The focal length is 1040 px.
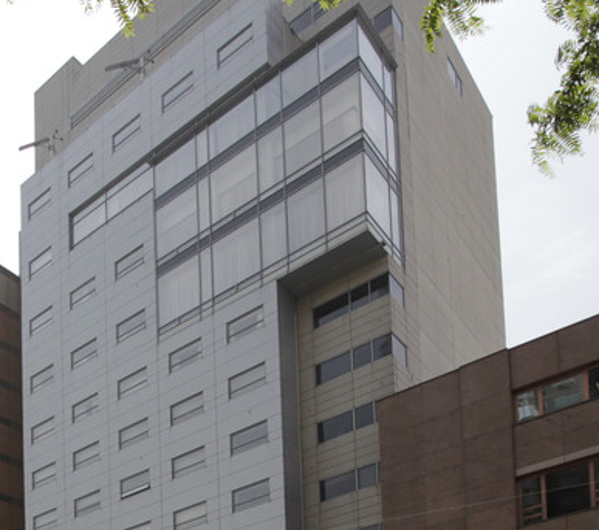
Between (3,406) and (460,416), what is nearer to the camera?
(460,416)

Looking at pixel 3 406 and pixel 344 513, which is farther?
pixel 3 406

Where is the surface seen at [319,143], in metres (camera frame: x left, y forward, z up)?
(-0.95, 52.24, 5.97)

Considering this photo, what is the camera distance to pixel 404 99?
57.2 metres

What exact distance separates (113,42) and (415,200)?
2763 cm

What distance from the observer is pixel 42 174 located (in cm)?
7164

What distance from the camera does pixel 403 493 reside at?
44.4 m

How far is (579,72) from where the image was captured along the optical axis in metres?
7.32

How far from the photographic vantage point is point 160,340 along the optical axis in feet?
190

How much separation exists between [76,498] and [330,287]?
69.9 feet

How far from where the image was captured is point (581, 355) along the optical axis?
39.9 meters

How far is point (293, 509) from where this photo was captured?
4947cm

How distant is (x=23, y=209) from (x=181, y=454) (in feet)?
87.7

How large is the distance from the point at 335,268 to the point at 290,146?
22.8 ft

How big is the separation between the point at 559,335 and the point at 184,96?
29.5m

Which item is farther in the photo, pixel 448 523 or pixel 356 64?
pixel 356 64

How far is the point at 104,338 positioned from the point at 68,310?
5.24 meters

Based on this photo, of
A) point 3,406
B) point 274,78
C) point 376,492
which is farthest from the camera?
point 3,406

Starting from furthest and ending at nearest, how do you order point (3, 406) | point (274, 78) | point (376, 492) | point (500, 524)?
point (3, 406)
point (274, 78)
point (376, 492)
point (500, 524)

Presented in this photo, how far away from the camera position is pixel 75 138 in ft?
234

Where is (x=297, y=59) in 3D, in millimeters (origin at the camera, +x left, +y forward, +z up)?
(136, 54636, 10525)

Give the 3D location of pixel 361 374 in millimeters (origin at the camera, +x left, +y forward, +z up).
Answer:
(-2937, 49705, -5233)

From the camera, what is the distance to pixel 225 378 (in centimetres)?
5348
